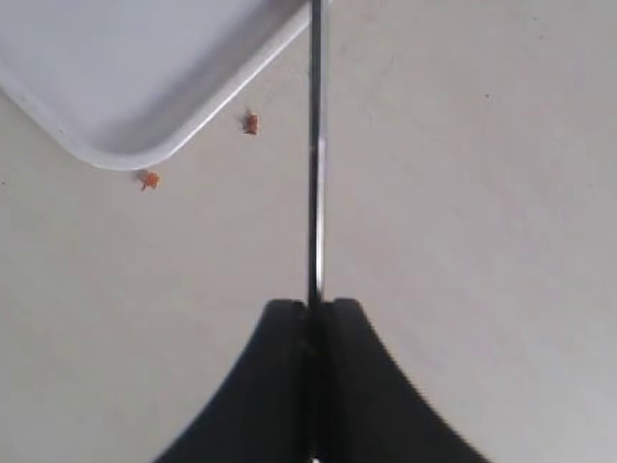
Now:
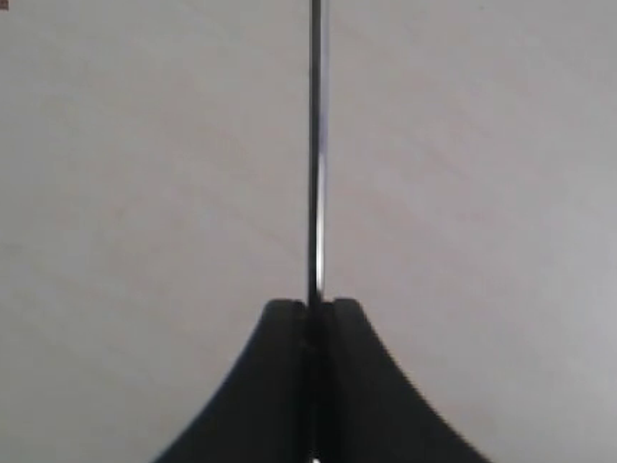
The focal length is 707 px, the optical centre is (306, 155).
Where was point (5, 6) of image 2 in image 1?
[254, 132]
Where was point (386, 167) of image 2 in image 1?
[509, 297]
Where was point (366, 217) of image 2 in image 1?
[488, 338]
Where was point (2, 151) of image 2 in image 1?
[219, 244]
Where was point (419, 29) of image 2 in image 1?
[546, 193]
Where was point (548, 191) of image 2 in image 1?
out of view
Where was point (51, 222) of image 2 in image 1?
[241, 309]
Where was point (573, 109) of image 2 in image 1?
out of view
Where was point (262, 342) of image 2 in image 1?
on the gripper
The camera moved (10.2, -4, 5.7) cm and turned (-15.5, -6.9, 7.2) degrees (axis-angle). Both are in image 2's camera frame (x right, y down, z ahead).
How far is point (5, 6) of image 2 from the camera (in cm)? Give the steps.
In image 1: (254, 132)
Lens distortion: small
Corrected for the turn = (254, 132) rotated by (15.5, 6.9, -7.2) degrees = (324, -64)
Parallax in x = 324 − 5 = 319 px
Pixels from centre = 324 − 306 = 18 px
Depth = (focal length × move right − pixels from centre × move ahead) / parallax = (707 × 10.2 − 18 × 5.7) / 319 = (7211.4 − 102.6) / 319 = 7108.8 / 319 = 22.3 cm
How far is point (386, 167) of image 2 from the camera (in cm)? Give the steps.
In image 1: (509, 297)
Lens distortion: small
Corrected for the turn = (509, 297) rotated by (15.5, 6.9, -7.2) degrees = (607, 73)
Parallax in x = 607 − 386 = 221 px
Pixels from centre = 607 − 306 = 301 px
Depth = (focal length × move right − pixels from centre × move ahead) / parallax = (707 × 10.2 − 301 × 5.7) / 221 = (7211.4 − 1715.7) / 221 = 5495.7 / 221 = 24.9 cm
